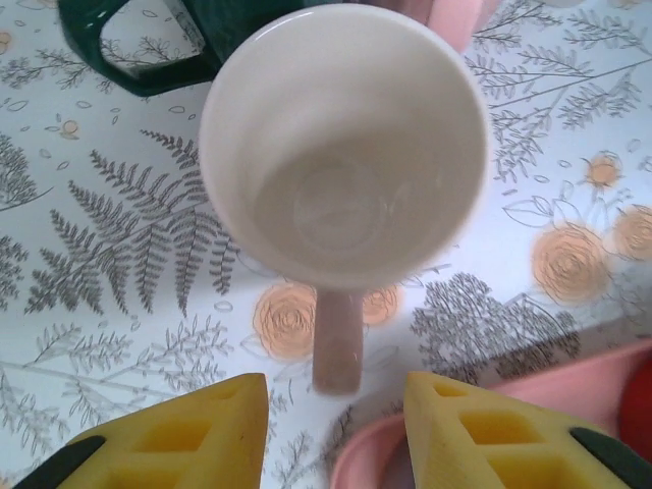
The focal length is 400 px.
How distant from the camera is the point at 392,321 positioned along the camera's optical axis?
20.3cm

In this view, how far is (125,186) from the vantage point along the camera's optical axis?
0.690 ft

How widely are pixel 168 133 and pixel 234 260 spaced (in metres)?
0.078

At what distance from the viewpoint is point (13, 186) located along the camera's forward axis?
21.0 cm

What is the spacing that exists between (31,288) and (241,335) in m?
0.113

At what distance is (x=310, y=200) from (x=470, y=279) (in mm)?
92

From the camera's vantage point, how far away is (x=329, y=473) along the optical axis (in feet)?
0.640

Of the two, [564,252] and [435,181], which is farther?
[564,252]

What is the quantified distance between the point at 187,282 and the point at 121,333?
0.042 metres

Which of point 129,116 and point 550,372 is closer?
point 550,372

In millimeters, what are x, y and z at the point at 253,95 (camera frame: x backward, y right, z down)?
(-121, -23, -46)

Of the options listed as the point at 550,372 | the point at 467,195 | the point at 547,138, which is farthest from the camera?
the point at 547,138

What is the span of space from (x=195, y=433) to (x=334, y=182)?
0.144m

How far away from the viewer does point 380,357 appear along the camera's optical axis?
201 mm

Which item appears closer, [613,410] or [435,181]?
[435,181]

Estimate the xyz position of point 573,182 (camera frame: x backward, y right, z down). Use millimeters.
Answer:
(-211, 131, -33)

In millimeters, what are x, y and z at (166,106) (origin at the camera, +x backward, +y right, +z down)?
(-215, -89, -76)

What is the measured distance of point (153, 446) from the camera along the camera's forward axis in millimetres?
68

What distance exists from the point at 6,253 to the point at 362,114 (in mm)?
199

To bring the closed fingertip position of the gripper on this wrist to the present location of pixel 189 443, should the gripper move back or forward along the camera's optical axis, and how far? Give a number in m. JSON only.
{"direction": "back", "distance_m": 0.022}

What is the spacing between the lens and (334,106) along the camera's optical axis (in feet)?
0.469

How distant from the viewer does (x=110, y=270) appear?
20.6 centimetres

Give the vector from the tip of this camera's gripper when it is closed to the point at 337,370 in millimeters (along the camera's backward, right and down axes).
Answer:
(-21, 1, 2)

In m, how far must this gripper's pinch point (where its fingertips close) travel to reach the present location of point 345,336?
0.022

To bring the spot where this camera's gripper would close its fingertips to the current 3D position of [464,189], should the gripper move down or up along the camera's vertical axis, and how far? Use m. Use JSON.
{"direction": "up", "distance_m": 0.050}

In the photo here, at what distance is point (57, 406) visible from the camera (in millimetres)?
198

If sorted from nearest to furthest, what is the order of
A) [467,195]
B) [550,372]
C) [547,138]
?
1. [467,195]
2. [550,372]
3. [547,138]
